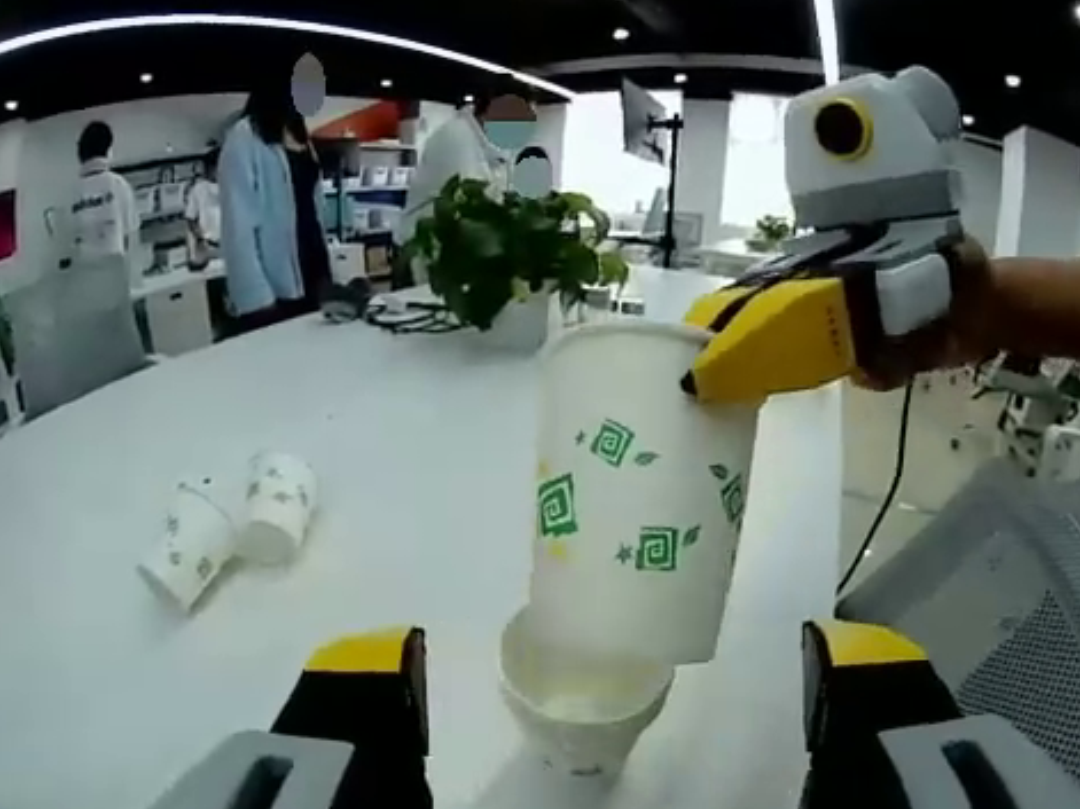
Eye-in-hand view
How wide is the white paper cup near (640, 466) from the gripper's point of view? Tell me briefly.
Just about 5.7 centimetres.
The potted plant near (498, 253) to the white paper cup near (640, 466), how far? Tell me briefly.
About 64.9 centimetres, straight-line.
